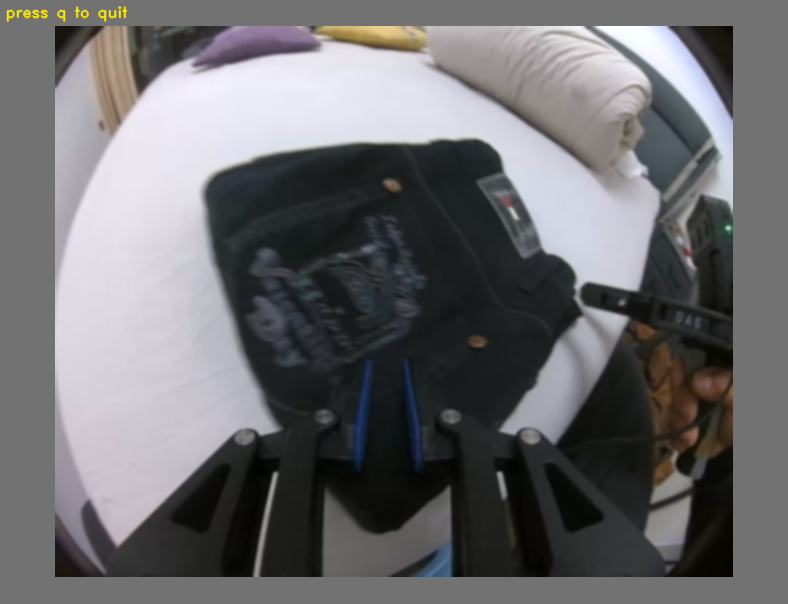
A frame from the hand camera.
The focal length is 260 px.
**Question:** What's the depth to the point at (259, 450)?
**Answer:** 6.2 cm

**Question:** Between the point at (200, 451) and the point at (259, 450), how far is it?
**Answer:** 11.8 cm

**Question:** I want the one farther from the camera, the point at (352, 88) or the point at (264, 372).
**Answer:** the point at (352, 88)

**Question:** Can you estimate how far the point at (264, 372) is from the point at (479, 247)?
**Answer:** 15.4 cm

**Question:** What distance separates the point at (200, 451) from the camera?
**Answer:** 11.8 cm

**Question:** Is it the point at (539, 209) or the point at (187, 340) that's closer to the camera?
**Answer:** the point at (187, 340)

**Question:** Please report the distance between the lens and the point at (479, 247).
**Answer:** 17.1 cm

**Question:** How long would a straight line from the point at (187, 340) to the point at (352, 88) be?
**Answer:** 51.1 cm

